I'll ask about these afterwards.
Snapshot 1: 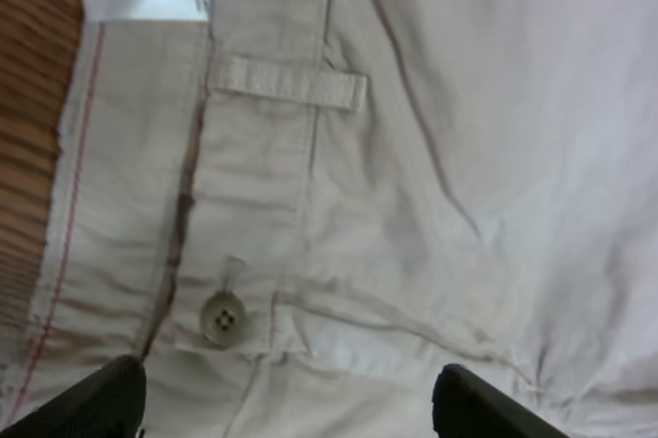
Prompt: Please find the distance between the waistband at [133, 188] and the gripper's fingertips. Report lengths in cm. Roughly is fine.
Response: 9

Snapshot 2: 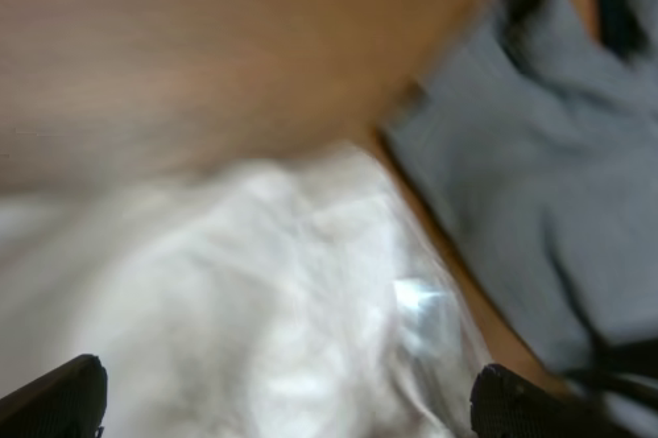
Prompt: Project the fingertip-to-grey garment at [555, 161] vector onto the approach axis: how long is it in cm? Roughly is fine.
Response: 28

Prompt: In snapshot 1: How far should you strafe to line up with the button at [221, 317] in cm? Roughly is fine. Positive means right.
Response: -3

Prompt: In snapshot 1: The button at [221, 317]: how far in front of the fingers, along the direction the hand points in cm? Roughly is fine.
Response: 6

